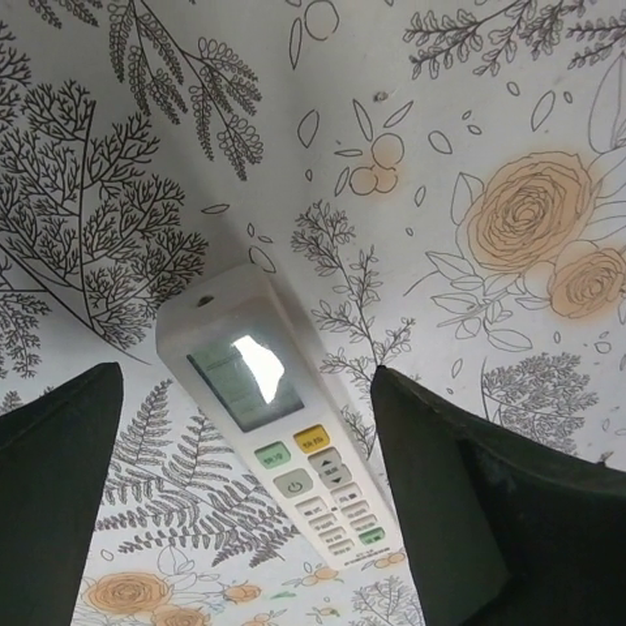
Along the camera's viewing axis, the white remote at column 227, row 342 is 14.0 centimeters out.
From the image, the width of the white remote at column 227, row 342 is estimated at 3.5 centimeters.
